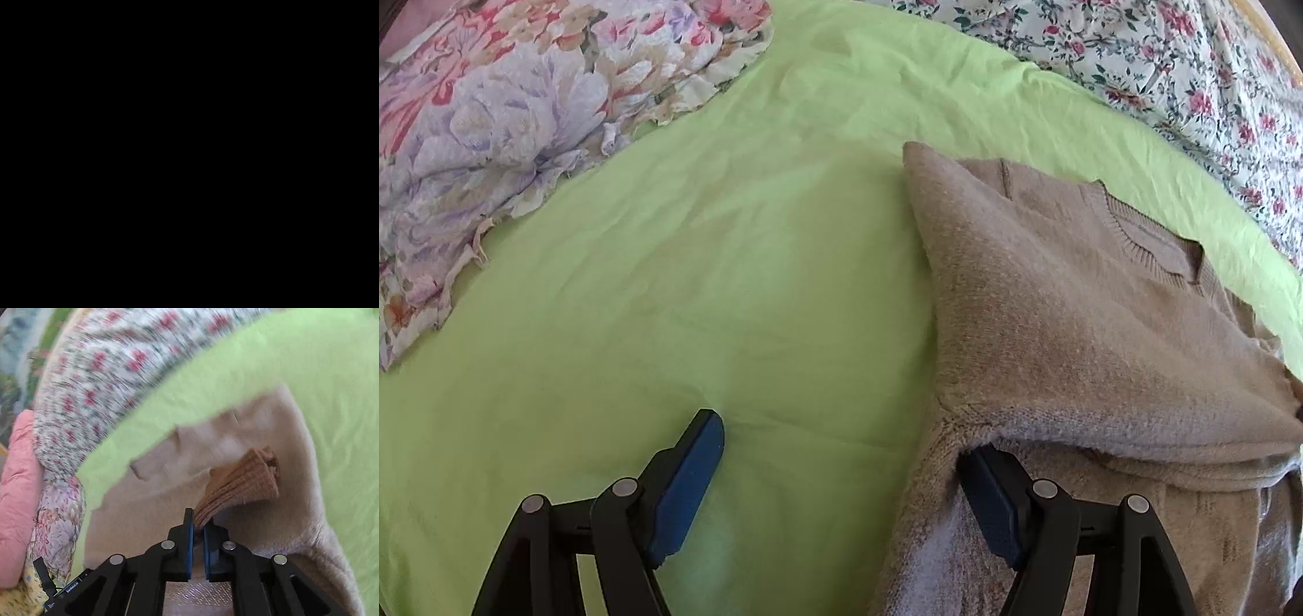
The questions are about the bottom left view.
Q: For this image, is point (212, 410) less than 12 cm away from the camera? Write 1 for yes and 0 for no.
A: 0
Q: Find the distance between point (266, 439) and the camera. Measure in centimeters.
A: 15.1 cm
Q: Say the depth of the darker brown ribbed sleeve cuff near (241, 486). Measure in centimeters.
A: 9.3 cm
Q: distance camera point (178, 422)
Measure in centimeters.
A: 32.4 cm
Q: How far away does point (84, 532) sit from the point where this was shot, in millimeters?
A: 448 mm
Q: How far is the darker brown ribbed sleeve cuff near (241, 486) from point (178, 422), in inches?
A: 10.0 in
